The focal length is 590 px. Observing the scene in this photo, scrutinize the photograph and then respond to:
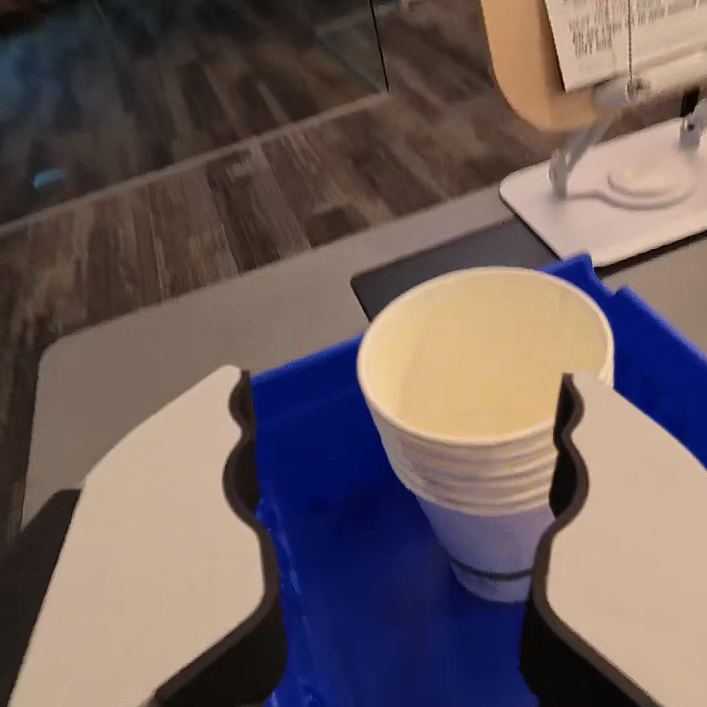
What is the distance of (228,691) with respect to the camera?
67mm

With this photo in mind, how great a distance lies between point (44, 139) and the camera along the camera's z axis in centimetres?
346.6

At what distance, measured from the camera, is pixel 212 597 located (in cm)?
7.2

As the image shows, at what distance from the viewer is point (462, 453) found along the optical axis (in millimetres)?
185

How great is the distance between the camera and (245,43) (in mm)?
3945

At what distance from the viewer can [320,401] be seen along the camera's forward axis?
0.313m

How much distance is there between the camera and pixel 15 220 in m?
2.726

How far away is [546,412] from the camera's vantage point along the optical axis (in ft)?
0.752

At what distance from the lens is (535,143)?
2.132m
